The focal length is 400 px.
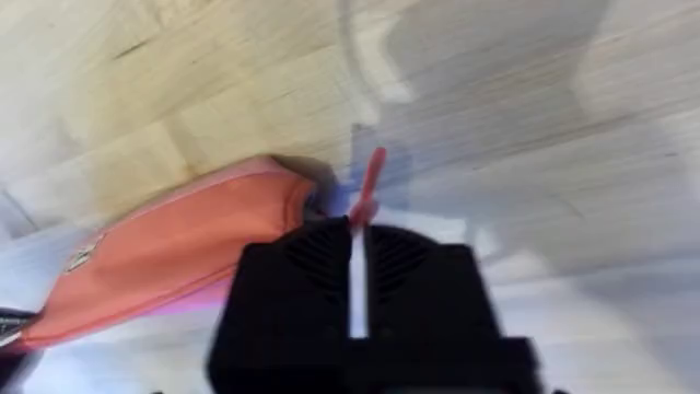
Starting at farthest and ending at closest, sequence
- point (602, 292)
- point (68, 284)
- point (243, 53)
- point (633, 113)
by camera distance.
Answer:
point (68, 284), point (602, 292), point (243, 53), point (633, 113)

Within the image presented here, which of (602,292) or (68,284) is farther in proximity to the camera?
(68,284)

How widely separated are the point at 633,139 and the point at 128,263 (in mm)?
293

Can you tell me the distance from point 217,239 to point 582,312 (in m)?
0.232

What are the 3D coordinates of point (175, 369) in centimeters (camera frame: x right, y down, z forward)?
(-18.3, 18.2, 40.9)

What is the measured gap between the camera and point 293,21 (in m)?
0.212

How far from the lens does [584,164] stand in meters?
0.212

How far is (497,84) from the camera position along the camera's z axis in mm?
203

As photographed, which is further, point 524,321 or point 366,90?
point 524,321

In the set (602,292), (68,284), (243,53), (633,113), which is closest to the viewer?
(633,113)

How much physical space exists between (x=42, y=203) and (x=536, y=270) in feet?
1.269

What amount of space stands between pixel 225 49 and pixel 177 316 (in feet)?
0.832

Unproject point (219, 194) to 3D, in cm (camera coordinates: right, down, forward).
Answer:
(-7.5, 0.1, 22.0)

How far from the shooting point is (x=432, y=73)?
208 mm

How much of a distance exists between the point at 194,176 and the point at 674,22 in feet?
0.918

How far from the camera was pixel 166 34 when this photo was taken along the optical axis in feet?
0.764

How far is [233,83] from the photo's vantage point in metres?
0.238

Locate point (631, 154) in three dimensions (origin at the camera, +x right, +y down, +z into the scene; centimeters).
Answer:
(14.1, -1.9, 20.4)

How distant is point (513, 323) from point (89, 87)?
328mm

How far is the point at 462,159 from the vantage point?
227 mm

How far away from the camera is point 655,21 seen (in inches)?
6.85

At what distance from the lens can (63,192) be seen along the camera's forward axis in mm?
322

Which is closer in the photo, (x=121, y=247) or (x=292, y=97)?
(x=292, y=97)
